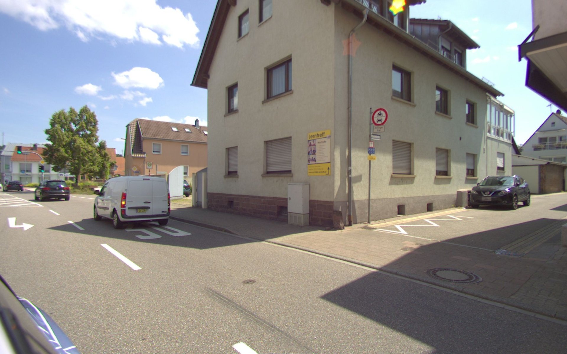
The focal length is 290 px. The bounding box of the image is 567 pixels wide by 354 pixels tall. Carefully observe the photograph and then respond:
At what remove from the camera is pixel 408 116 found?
11774mm

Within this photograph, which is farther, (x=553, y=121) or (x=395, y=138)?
(x=553, y=121)

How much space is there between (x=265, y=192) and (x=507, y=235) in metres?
7.65

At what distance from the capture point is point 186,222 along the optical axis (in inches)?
475

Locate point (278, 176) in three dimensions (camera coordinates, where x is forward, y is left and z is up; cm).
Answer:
(1109, 4, -3)

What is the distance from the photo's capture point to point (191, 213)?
14.6 m

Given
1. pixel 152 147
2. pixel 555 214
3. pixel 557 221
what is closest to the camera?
pixel 557 221

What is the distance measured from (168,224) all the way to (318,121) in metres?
6.27

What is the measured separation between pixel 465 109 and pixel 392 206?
8724 mm

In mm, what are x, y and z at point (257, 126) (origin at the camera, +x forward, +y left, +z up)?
(12169, 882, 2009)

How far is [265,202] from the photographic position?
38.4ft

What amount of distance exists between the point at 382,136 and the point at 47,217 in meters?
14.3

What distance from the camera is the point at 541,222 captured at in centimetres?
976

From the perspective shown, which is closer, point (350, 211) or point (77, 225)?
point (350, 211)

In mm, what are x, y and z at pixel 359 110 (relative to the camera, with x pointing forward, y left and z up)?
(9738, -2645, 2098)

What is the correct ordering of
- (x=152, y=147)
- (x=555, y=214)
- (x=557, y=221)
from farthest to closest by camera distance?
(x=152, y=147), (x=555, y=214), (x=557, y=221)

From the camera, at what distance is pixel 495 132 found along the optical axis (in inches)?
752

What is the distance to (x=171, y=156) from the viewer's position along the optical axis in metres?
38.7

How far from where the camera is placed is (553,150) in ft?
112

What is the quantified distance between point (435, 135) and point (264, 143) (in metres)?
7.79

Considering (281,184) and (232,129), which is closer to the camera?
(281,184)

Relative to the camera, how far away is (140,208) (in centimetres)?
921

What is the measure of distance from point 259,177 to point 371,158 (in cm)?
457
